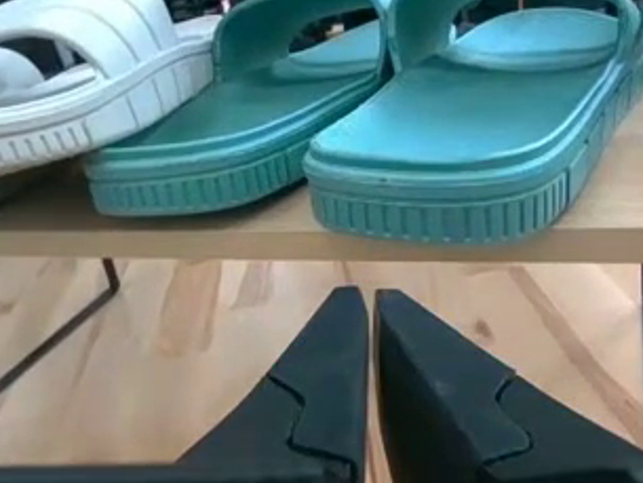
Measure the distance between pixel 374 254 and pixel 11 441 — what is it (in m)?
0.297

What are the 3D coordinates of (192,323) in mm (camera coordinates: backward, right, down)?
(-487, -90, 57)

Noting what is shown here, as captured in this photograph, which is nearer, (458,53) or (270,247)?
(270,247)

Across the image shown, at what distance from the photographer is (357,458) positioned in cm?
6.2

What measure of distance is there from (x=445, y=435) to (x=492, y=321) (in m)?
0.367

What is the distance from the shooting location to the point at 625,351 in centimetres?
37.7

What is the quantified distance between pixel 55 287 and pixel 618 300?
43.7 centimetres

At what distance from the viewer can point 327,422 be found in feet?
0.216

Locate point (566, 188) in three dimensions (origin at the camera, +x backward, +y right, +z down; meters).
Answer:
(-0.193, 0.069, -0.015)

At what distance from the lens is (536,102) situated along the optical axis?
23.1 cm

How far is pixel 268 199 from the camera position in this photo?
251 mm

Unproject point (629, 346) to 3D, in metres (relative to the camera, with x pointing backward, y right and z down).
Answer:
(-0.381, 0.169, 0.058)

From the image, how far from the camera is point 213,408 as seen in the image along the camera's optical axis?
0.399 m

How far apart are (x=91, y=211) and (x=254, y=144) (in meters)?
0.075

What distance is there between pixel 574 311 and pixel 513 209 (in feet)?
0.865

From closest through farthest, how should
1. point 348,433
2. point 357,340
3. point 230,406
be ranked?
point 348,433
point 357,340
point 230,406

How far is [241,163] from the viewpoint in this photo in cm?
23.4

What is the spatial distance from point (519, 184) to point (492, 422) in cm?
12.4

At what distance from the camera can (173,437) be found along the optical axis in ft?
1.254

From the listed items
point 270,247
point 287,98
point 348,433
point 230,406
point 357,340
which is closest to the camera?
point 348,433

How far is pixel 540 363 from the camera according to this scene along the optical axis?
0.382 meters

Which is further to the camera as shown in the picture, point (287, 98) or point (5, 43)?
point (287, 98)

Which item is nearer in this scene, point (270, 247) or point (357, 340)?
point (357, 340)
